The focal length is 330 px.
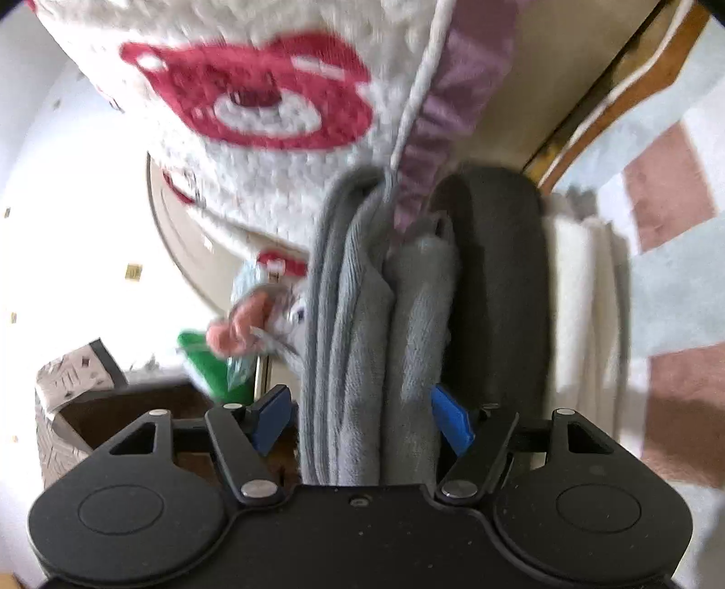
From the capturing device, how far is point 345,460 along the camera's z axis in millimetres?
152

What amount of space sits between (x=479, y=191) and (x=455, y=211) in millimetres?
22

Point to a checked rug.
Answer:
[672, 227]

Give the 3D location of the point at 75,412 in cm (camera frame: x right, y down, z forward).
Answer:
(-44.3, 17.2, 36.1)

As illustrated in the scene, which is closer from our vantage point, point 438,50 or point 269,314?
point 438,50

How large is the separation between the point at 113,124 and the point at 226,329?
4.449ft

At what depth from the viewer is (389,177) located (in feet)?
0.659

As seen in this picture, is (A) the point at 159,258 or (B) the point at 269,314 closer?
(B) the point at 269,314

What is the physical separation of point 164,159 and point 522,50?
0.541 m

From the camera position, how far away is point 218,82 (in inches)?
10.11

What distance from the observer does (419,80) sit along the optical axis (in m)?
0.212

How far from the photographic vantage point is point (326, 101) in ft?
0.911

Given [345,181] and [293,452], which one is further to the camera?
[293,452]

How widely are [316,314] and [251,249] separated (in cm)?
51.8

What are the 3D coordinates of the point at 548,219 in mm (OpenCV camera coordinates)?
(120, -50, 193)

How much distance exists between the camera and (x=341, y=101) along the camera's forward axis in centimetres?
27.2

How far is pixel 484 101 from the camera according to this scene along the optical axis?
0.224 metres

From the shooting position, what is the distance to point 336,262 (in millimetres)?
184

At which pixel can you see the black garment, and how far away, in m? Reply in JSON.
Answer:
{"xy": [495, 295], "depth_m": 0.182}

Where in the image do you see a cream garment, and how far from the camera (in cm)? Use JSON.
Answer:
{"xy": [586, 318], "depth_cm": 17.0}
